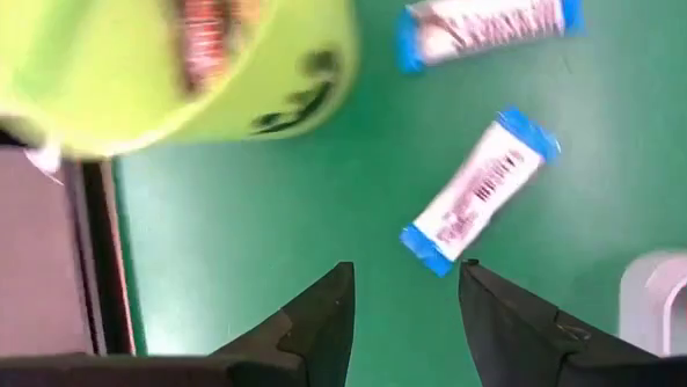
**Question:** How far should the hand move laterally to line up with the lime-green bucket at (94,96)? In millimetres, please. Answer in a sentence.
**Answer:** The TCP must translate sideways to align with the lime-green bucket at (94,96), by 137 mm to the left.

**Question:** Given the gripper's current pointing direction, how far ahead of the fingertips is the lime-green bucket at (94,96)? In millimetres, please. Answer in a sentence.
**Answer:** Looking down the gripper's axis, the fingertips are behind the lime-green bucket at (94,96) by 79 mm.

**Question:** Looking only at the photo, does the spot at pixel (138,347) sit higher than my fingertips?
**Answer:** No.

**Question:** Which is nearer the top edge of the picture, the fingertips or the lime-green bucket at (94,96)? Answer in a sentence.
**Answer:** The lime-green bucket at (94,96) is closer to the top edge than the fingertips.

